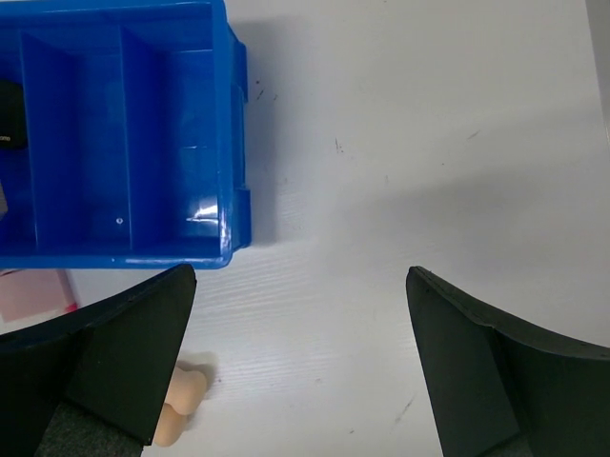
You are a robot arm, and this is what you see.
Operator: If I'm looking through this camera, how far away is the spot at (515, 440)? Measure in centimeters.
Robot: Approximately 7.2 cm.
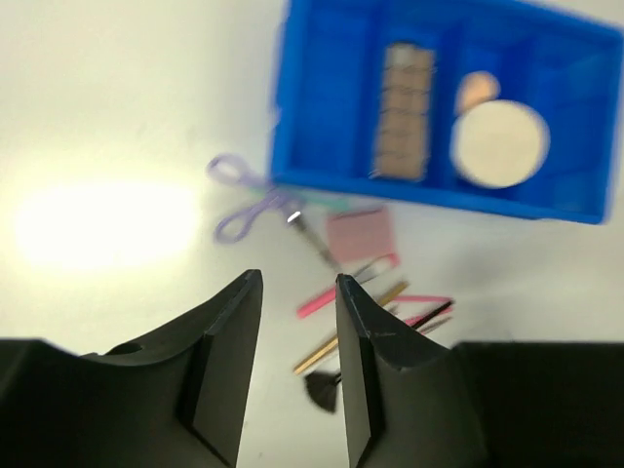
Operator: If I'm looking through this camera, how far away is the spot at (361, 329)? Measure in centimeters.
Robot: Approximately 8.9 cm.
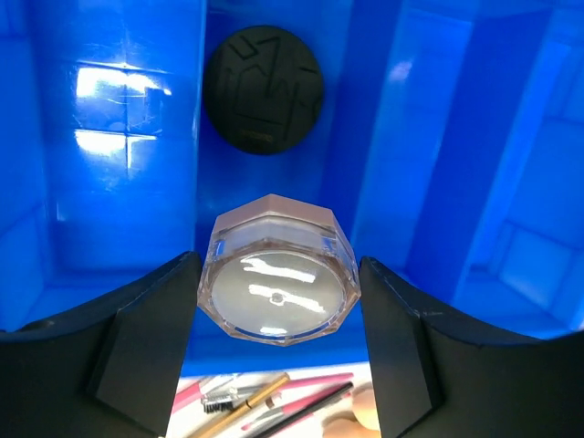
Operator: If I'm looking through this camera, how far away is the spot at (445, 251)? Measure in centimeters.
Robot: Approximately 24.1 cm.
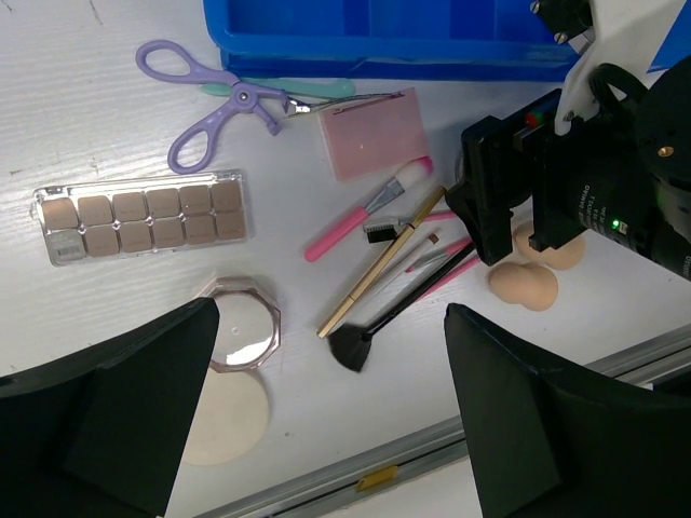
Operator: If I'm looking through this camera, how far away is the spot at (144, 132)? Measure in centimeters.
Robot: Approximately 28.0 cm.
